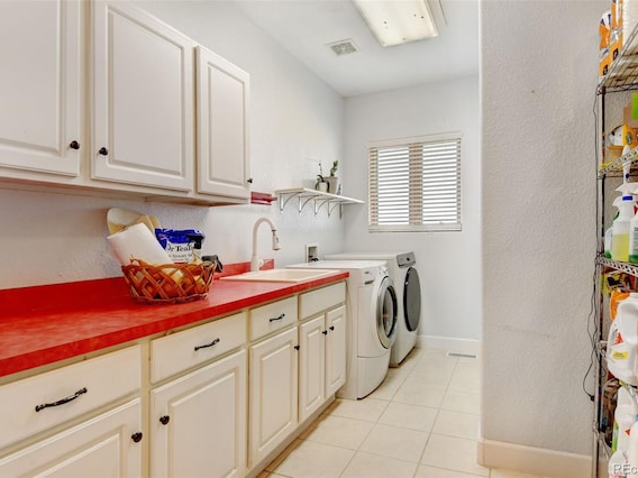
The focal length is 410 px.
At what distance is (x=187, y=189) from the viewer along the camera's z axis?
186 centimetres

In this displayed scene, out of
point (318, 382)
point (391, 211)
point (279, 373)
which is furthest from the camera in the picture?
point (391, 211)

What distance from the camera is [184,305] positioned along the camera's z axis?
59.0 inches

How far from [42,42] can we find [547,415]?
8.10 ft

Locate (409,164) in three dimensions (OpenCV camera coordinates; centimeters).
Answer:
(90, -74, 401)

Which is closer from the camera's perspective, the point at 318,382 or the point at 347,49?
the point at 318,382

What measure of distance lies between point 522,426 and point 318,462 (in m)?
1.00

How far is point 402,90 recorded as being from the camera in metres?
4.00

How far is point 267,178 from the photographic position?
2.99 meters

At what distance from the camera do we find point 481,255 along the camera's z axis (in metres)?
2.00

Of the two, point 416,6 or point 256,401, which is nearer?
point 256,401

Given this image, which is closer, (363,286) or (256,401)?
(256,401)

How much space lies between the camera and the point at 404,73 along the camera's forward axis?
3651 millimetres

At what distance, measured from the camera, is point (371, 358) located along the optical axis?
281 centimetres

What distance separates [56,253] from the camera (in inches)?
63.0

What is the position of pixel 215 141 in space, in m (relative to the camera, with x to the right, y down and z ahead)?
(-0.51, -0.48, 2.01)

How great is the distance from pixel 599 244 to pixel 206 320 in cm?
165

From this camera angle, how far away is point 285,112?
10.6 ft

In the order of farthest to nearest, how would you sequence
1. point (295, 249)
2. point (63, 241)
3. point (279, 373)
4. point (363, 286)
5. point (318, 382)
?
1. point (295, 249)
2. point (363, 286)
3. point (318, 382)
4. point (279, 373)
5. point (63, 241)

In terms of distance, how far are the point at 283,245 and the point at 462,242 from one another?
5.66 feet

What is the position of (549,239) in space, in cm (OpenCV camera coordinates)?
(107, 0, 187)

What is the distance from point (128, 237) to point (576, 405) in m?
2.07

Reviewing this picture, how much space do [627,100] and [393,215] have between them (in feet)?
8.08
